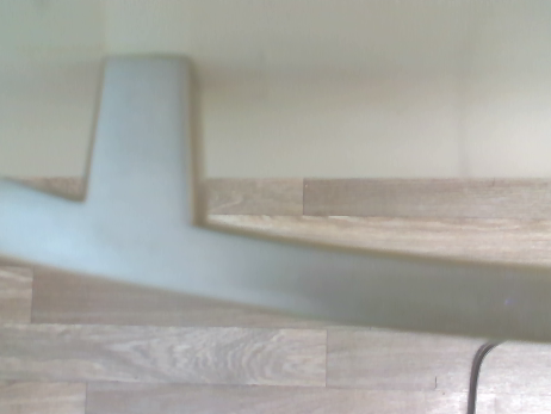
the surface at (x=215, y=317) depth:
83.6 cm
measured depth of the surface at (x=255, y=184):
85.2 cm
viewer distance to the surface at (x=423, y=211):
84.7 cm
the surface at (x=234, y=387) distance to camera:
82.7 cm
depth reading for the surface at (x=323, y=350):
83.0 cm
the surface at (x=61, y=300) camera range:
84.2 cm
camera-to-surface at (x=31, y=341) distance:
83.7 cm
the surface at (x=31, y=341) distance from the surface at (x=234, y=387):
24.3 cm
